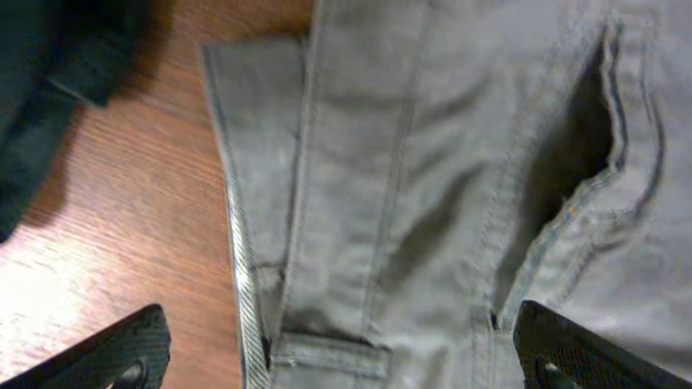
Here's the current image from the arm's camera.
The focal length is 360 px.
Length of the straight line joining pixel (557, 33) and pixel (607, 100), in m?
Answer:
0.04
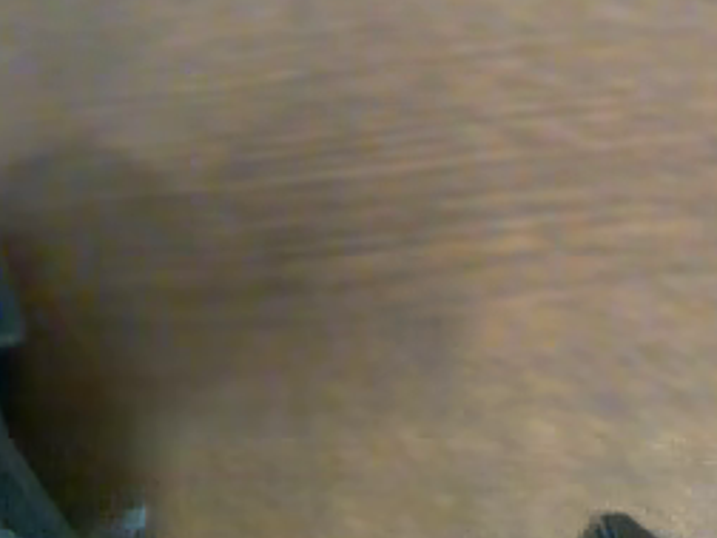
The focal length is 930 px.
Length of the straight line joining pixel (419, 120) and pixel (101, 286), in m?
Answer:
0.09
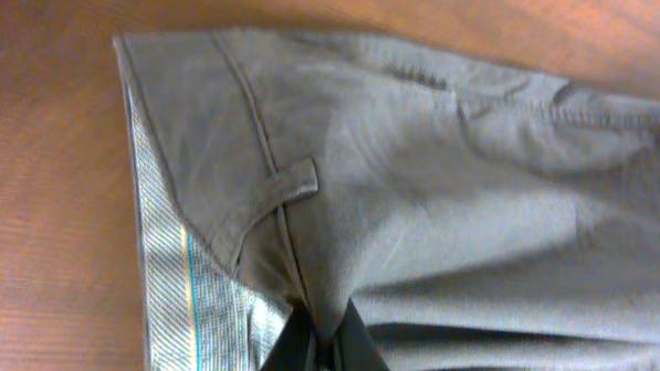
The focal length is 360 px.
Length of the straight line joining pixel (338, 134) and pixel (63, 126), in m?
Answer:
0.14
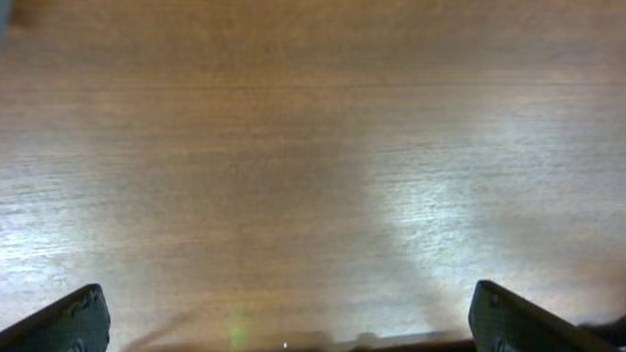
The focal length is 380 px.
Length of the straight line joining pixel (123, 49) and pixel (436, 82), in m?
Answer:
0.19
